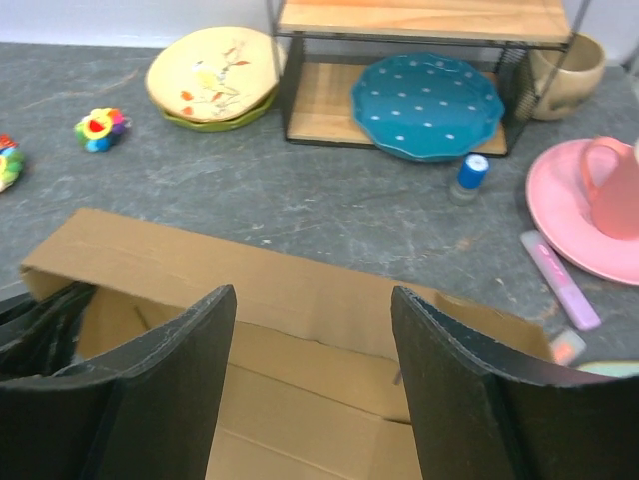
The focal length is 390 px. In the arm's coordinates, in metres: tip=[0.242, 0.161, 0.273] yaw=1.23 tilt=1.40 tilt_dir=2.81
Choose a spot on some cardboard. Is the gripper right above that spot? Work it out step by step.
Cardboard: at (314, 409)
Where the gripper would land: (329, 399)
Offset right in the image ≈ -0.015 m
Offset up in the image ≈ -0.009 m
Image right, in the arm's axes = (cos(yaw), sin(yaw)) = (cos(1.23), sin(1.23)) = (0.334, 0.942)
Image up, in the arm's axes = (-sin(yaw), cos(yaw)) = (-0.942, 0.334)
Move = offset right × image right + offset up × image up = -0.015 × (0.334, 0.942) + (-0.009) × (-0.942, 0.334) = (0.003, -0.017) m
New position = tip + move = (0.242, 0.161) + (0.003, -0.017) = (0.245, 0.144) m
Length of the move = √(0.003² + (-0.017)²) = 0.017 m
Lined up (within 0.02 m)? 0.017 < 0.02, so yes
